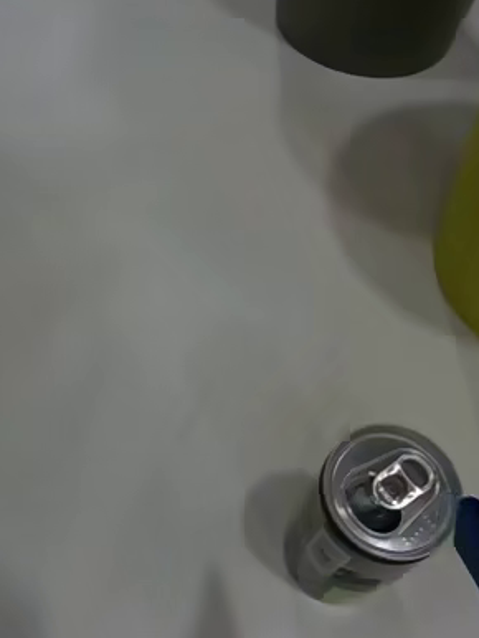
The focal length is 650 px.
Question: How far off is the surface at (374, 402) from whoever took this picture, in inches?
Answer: The range from the camera to the surface at (374, 402) is 14.7in.

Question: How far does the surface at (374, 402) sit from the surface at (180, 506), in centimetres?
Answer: The actual distance between the surface at (180, 506) and the surface at (374, 402) is close to 12.5cm.

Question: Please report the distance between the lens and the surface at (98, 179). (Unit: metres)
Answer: The distance between the lens and the surface at (98, 179) is 0.440m.

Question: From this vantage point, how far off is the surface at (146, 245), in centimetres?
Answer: In this image, the depth of the surface at (146, 245) is roughly 41.4cm.

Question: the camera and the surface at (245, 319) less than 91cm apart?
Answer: yes

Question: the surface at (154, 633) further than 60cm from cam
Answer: no

